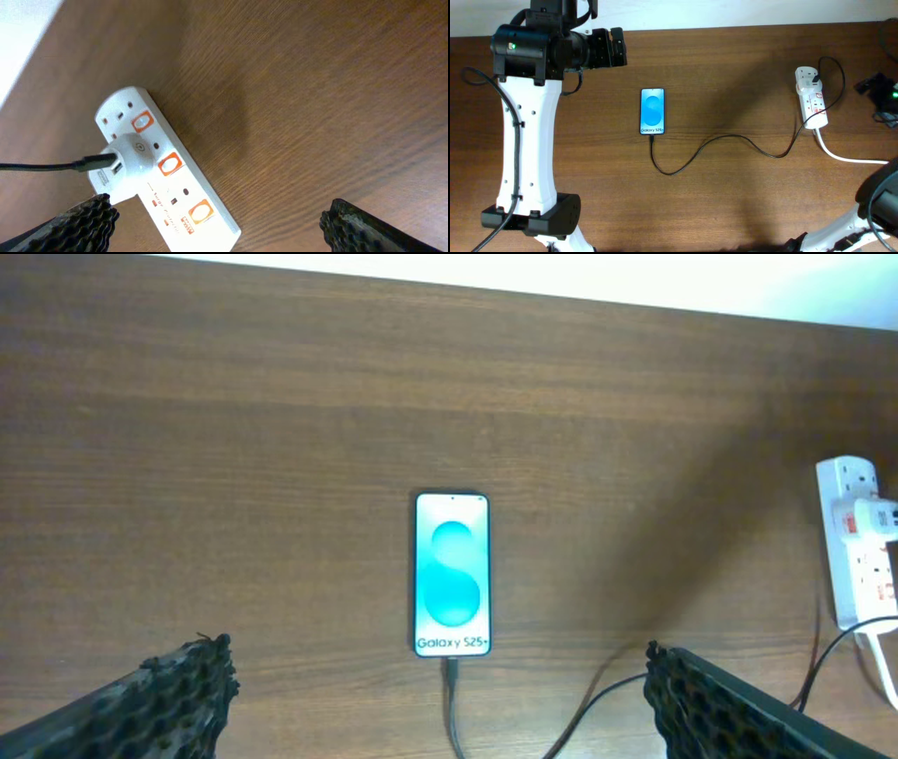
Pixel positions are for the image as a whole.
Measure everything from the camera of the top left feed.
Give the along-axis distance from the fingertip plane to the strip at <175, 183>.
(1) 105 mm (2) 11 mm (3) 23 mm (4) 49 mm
1
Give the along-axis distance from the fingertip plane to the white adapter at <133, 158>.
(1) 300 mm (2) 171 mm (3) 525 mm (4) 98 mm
4
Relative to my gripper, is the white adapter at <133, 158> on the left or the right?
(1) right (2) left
2
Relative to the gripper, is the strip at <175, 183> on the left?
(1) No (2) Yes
2
